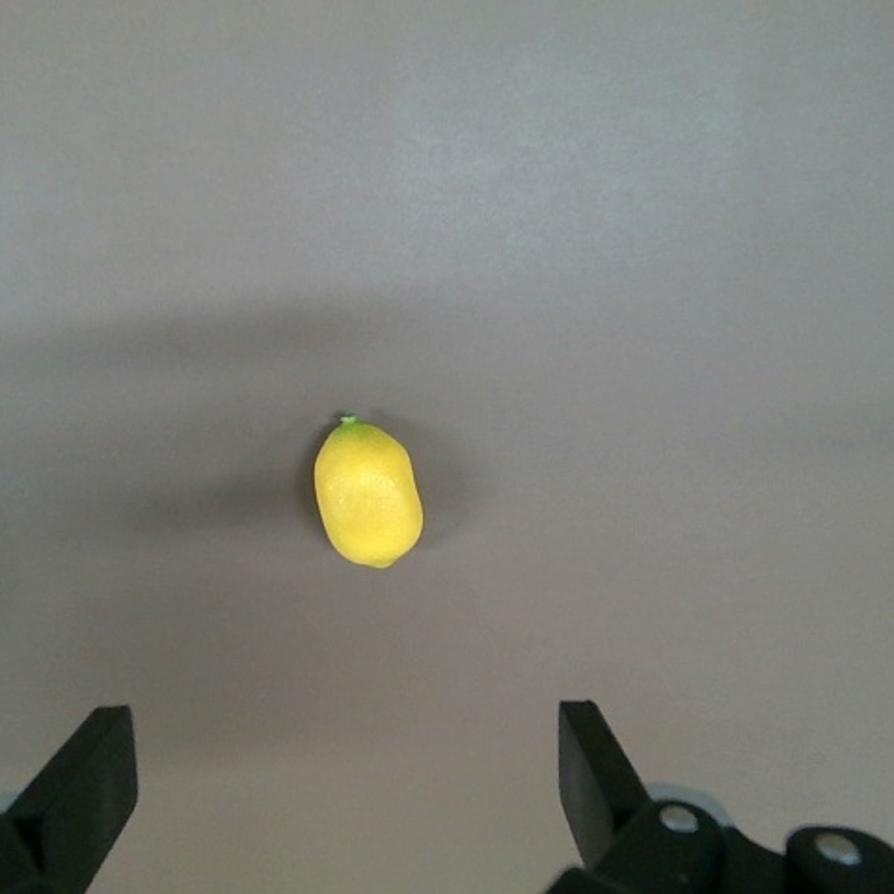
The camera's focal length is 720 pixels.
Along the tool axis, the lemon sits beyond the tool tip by 24.3 centimetres.
